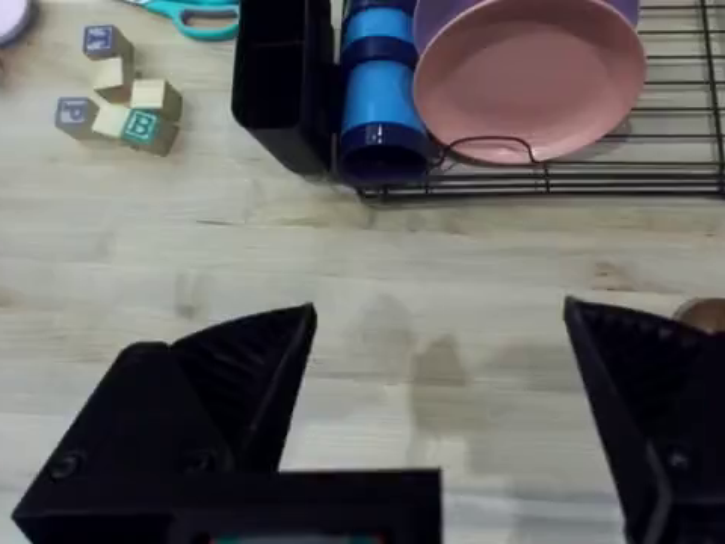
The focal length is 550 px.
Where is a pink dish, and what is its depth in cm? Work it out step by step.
Pixel: (532, 68)
Edge pixels: (414, 80), (644, 80)
Size in the image = 644 - 414 = 230 px
Actual size: about 17.4 cm
Distance from the camera = focal length * actual size / size in the image = 550 * 17.4 / 230 = 41.6 cm
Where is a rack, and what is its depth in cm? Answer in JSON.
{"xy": [703, 142], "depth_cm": 52.4}
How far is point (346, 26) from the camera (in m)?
0.48
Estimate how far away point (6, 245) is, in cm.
51.9
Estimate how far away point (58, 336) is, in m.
0.50
